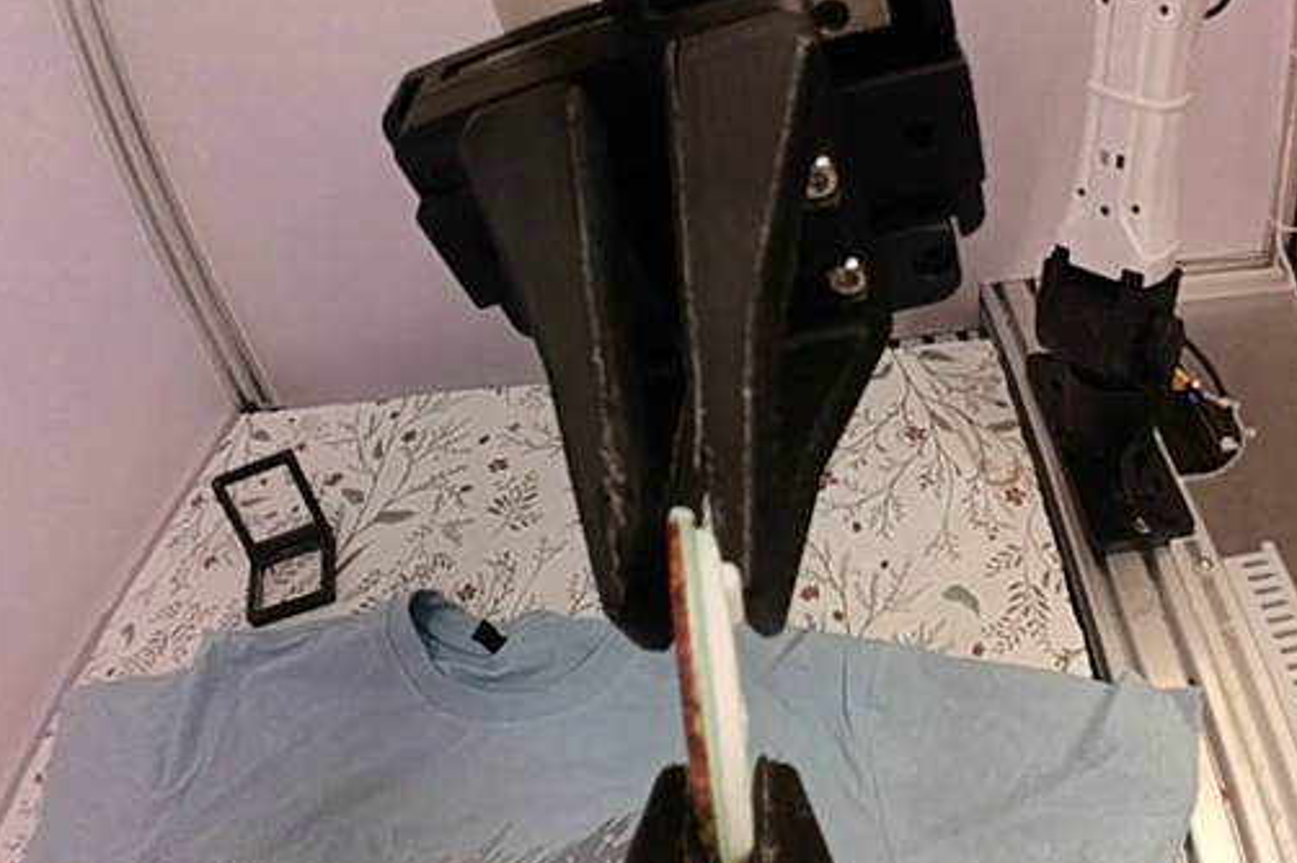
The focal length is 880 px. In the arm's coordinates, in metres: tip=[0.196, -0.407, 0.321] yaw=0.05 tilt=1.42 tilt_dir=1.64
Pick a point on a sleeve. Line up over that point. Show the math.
Sleeve: at (1037, 791)
Where the gripper would land: (726, 798)
Offset right in the picture ≈ 0.106 m
Offset up in the picture ≈ 0.142 m
Picture right, in the arm's axes = (cos(yaw), sin(yaw)) = (cos(0.05), sin(0.05)) = (0.999, 0.050)
Picture up, in the arm's axes = (-sin(yaw), cos(yaw)) = (-0.050, 0.999)
Move = offset right * picture right + offset up * picture up = 0.106 * (0.999, 0.050) + 0.142 * (-0.050, 0.999) = (0.099, 0.147) m
Goal = tip + move = (0.196, -0.407) + (0.099, 0.147) = (0.295, -0.260) m
Distance to move = sqrt(0.099^2 + 0.147^2) = 0.177 m
Lined up to begin with (within 0.02 m)? 0.177 >= 0.02, so no
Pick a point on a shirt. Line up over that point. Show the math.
Shirt: at (373, 797)
Where the gripper would land: (726, 798)
Offset right in the picture ≈ -0.247 m
Offset up in the picture ≈ 0.166 m
Picture right, in the arm's axes = (cos(yaw), sin(yaw)) = (cos(0.05), sin(0.05)) = (0.999, 0.050)
Picture up, in the arm's axes = (-sin(yaw), cos(yaw)) = (-0.050, 0.999)
Move = offset right * picture right + offset up * picture up = -0.247 * (0.999, 0.050) + 0.166 * (-0.050, 0.999) = (-0.255, 0.153) m
Goal = tip + move = (0.196, -0.407) + (-0.255, 0.153) = (-0.059, -0.254) m
Distance to move = sqrt((-0.255)^2 + 0.153^2) = 0.297 m
Lined up to begin with (within 0.02 m)? 0.297 >= 0.02, so no
